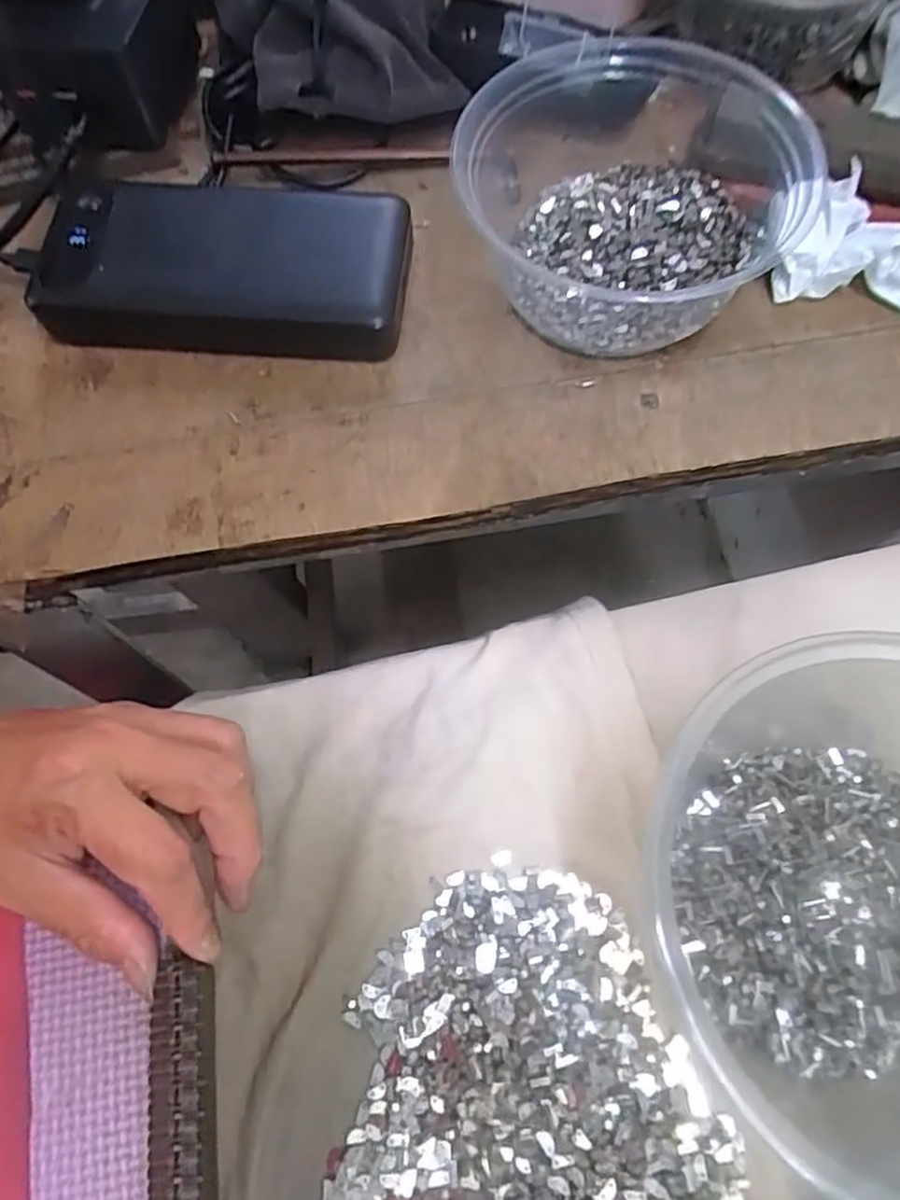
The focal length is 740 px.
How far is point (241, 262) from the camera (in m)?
0.305
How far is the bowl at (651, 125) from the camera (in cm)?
31.2
